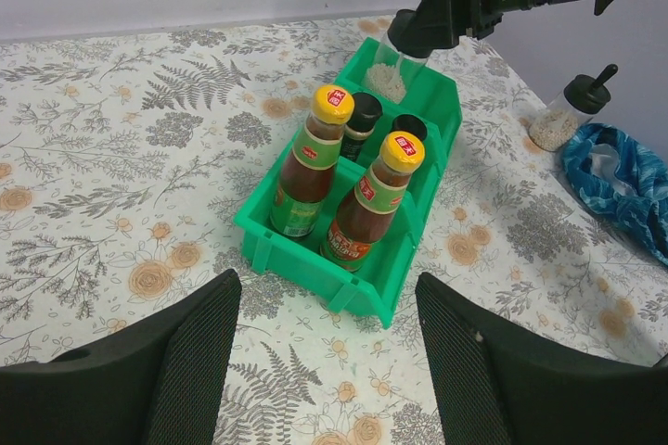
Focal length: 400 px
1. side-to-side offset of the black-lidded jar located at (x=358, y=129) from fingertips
It comes to 1.1 in to the right.
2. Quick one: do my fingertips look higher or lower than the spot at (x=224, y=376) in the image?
The fingertips are higher in the image.
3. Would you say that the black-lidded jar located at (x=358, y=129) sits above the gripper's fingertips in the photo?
Yep.
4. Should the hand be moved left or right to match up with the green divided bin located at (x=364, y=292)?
Should be right.
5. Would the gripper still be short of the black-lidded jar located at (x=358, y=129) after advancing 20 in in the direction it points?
nope
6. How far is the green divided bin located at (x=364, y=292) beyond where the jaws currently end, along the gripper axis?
The green divided bin located at (x=364, y=292) is 4.1 in ahead.
